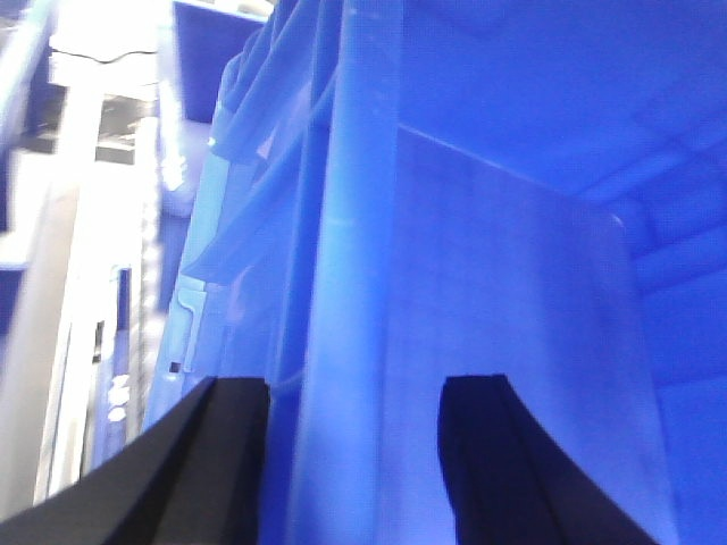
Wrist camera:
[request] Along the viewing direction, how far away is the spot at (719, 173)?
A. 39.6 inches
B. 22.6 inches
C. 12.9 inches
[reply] C
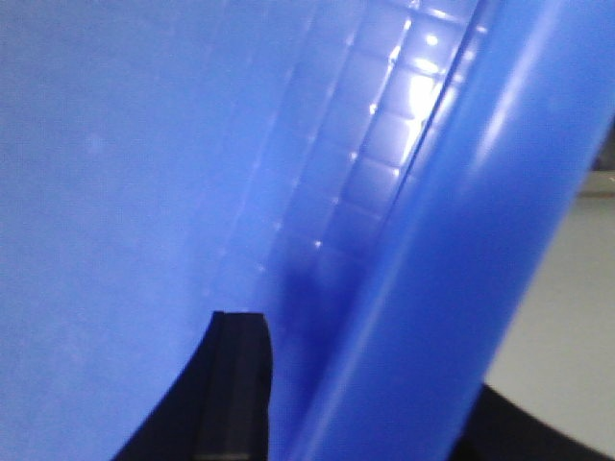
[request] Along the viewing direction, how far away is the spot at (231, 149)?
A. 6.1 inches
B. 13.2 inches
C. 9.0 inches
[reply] C
